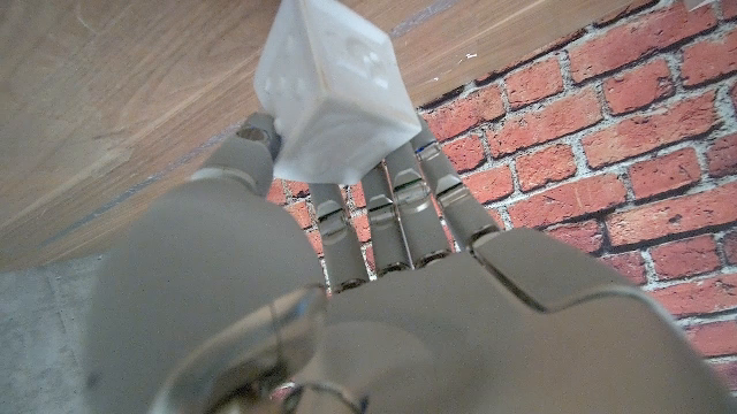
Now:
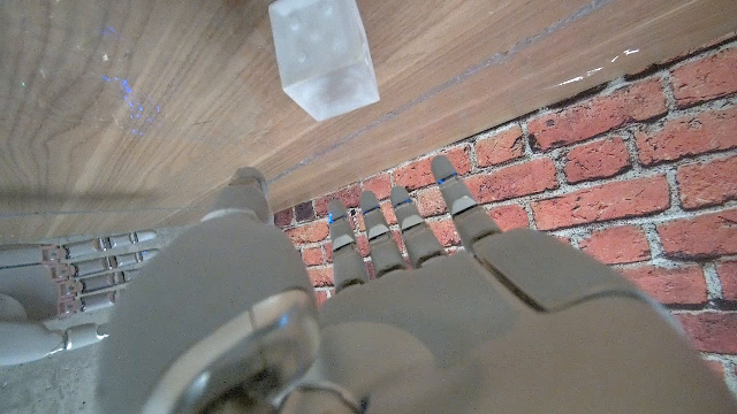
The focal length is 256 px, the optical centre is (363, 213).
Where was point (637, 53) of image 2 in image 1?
[477, 58]
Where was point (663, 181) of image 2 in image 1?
[508, 170]
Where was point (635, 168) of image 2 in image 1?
[488, 161]
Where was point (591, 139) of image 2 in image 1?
[456, 137]
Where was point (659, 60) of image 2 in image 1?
[496, 69]
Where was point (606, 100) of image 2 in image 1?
[464, 102]
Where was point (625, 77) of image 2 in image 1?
[475, 82]
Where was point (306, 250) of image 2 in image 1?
hidden
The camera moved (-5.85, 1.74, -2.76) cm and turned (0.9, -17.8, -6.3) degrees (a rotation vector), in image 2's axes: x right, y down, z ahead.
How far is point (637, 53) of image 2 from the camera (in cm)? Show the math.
Match in image 1: (477, 58)
Lens distortion: small, but non-square pixels can throw off triangulation
Estimated depth: about 35.0 cm
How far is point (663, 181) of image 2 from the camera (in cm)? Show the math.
Match in image 1: (508, 170)
Lens distortion: small
With the camera's turn undone = (508, 170) rotated by (-0.9, 17.8, 6.3) degrees = (645, 188)
Disparity in x = 645 - 663 = -18 px
Pixels from centre = 645 - 363 = 282 px
Depth = (focal length * move right - pixels from centre * move ahead) / disparity = (256 * (-5.85) - 282 * (-2.76)) / (-18) = (-1497.6 - (-778.32)) / (-18) = -719.28 / (-18) = 40.0 cm
